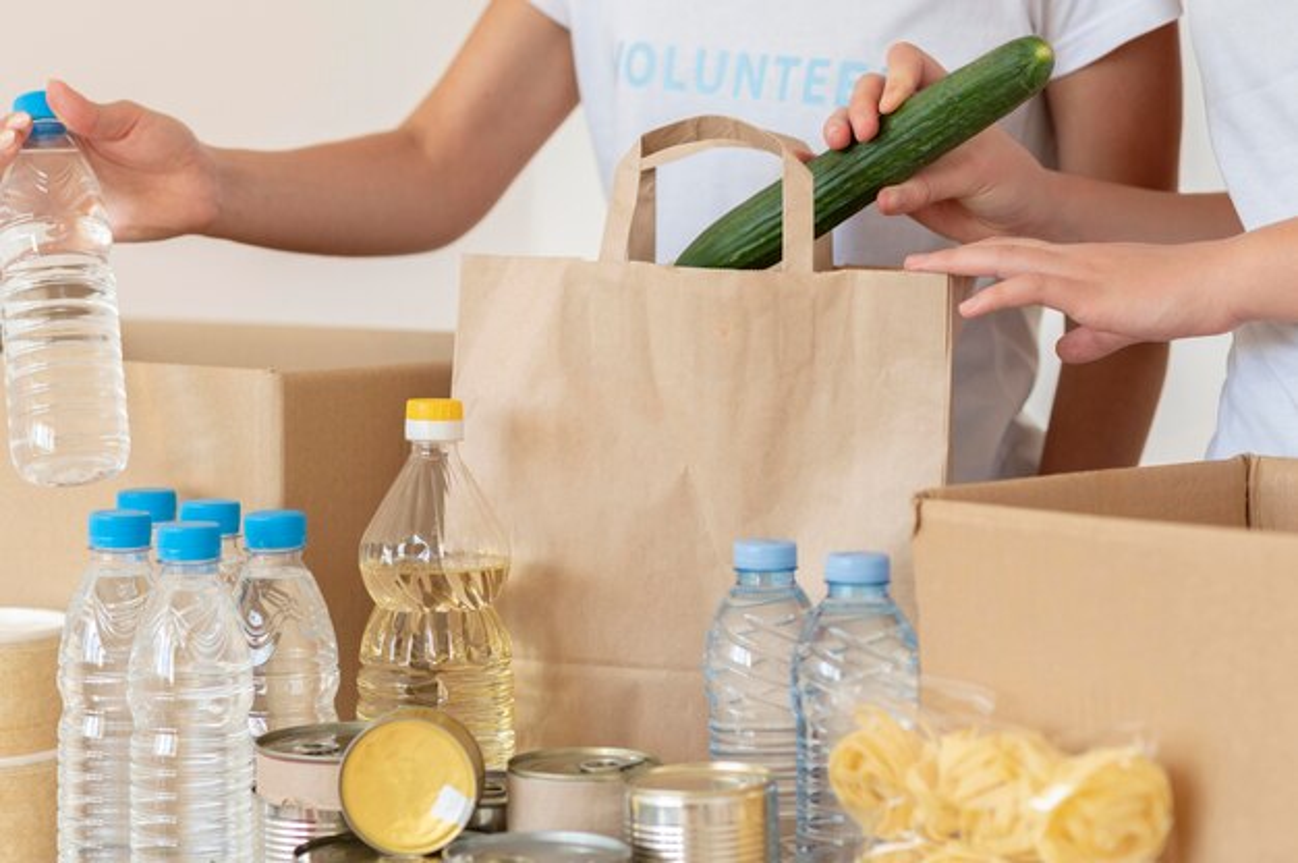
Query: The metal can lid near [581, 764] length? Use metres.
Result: Estimated 0.077 m.
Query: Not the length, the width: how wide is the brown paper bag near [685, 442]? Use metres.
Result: My estimate is 0.314 m.
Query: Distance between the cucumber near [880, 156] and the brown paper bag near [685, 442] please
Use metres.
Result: About 0.250 m.
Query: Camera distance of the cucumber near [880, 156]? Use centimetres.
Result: Depth: 178.0 cm.
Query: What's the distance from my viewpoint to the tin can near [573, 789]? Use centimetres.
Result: The depth is 144.6 cm.
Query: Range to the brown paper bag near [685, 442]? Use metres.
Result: Depth: 1.660 m.
